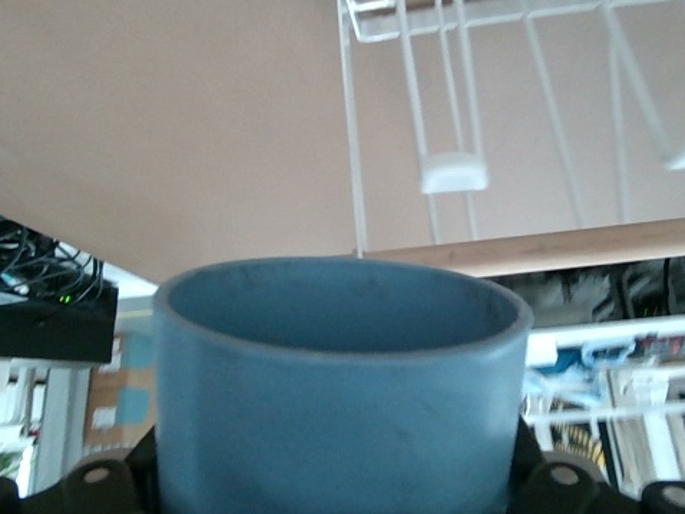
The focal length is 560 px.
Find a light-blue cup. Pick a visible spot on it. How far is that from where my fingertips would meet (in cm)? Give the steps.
Where the fingertips would meet: at (346, 429), depth ~ 16.4 cm
Light-blue cup: at (340, 393), depth ~ 8.6 cm
Ahead = object depth - fingertip depth = 8.6 - 16.4 = -7.8 cm
Right of the fingertips ~ 0.4 cm
Down from the fingertips ~ -3.5 cm
Total distance = sqrt(ahead**2 + right**2 + down**2) = sqrt((-7.8)**2 + 0.4**2 + (-3.5)**2) = 8.6 cm
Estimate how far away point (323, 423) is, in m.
0.09
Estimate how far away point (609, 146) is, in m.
0.51
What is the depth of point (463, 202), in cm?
60.7
